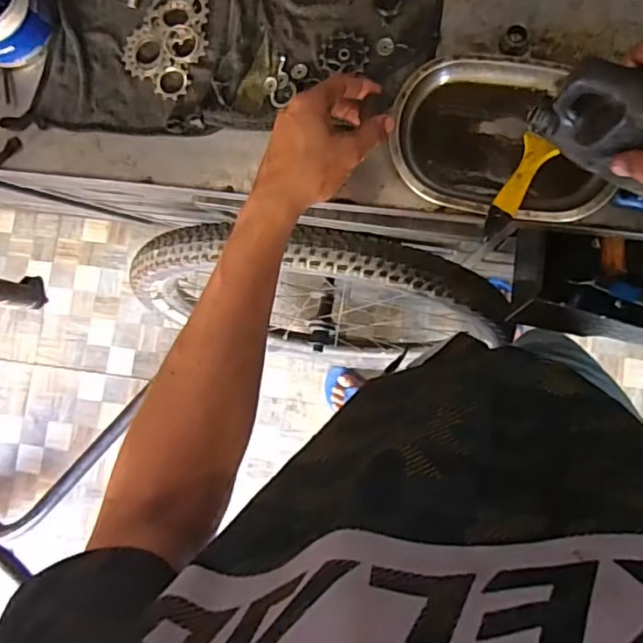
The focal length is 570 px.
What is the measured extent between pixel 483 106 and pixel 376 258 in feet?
0.903

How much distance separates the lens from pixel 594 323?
2.125 ft

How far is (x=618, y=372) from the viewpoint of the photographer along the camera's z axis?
130.8cm

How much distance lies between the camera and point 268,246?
1.386 feet

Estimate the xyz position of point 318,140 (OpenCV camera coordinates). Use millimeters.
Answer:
(-1, -141, 420)

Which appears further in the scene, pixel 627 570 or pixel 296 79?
pixel 296 79

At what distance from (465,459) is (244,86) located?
43.3 centimetres

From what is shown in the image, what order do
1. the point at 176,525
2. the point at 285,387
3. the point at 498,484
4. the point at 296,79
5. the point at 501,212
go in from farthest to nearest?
1. the point at 285,387
2. the point at 296,79
3. the point at 501,212
4. the point at 176,525
5. the point at 498,484

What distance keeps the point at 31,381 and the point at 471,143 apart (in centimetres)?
136.8

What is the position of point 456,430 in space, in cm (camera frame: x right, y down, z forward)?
(8.2, 6.1, 35.1)

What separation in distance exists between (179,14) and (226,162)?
0.563ft

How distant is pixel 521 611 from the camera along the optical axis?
229 millimetres

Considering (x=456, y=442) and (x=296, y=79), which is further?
(x=296, y=79)

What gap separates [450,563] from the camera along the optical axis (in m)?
0.263

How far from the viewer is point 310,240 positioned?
0.766 meters

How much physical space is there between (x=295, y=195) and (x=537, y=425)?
23.1 cm

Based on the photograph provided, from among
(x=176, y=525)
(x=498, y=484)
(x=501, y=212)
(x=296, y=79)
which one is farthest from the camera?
(x=296, y=79)

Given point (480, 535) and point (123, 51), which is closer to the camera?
point (480, 535)

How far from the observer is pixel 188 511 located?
0.411 m

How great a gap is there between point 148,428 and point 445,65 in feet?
1.340

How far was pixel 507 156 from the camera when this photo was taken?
0.527 meters

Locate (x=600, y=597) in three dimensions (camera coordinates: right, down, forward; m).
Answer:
(0.104, 0.098, 0.222)

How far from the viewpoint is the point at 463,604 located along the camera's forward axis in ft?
0.790
